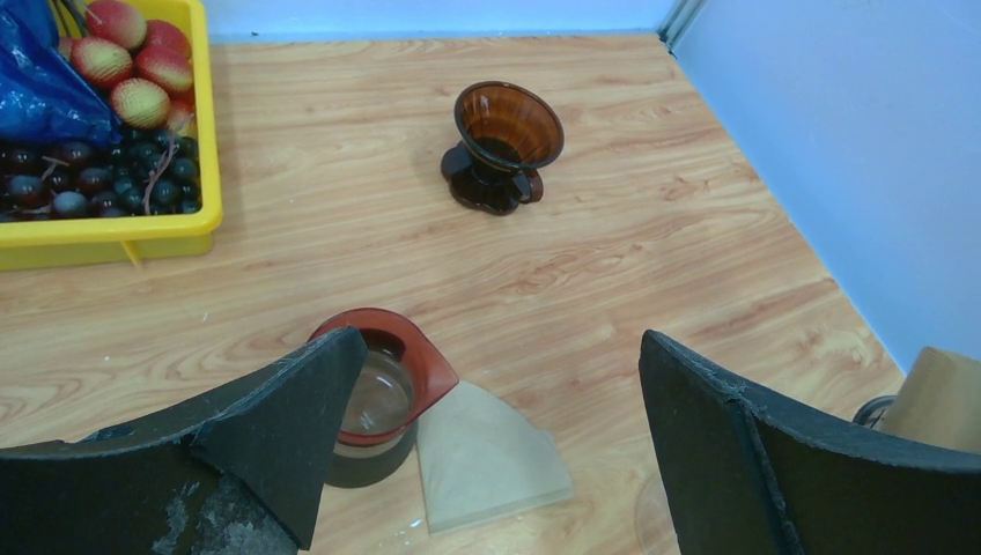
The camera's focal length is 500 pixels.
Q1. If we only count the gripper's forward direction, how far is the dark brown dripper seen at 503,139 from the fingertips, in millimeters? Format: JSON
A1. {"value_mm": 357}

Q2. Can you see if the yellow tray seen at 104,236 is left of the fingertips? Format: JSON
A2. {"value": true}

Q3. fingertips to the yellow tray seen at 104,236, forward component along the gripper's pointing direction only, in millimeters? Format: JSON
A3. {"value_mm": 146}

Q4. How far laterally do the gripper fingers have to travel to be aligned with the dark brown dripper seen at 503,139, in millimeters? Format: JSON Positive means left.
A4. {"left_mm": -4}

